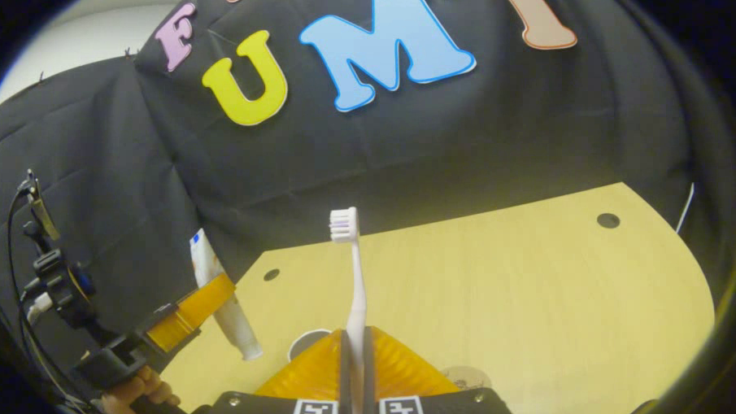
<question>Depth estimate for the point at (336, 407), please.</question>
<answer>5.9 cm</answer>
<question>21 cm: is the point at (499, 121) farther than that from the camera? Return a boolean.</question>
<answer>True</answer>
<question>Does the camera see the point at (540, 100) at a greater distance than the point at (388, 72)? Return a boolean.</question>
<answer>False</answer>
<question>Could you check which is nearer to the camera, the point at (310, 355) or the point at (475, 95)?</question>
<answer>The point at (310, 355)</answer>
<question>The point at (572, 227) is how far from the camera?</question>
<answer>41.8 cm</answer>
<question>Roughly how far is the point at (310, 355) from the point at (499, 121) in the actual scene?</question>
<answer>57.6 cm</answer>
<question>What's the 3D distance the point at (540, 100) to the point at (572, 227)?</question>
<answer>30.5 cm</answer>
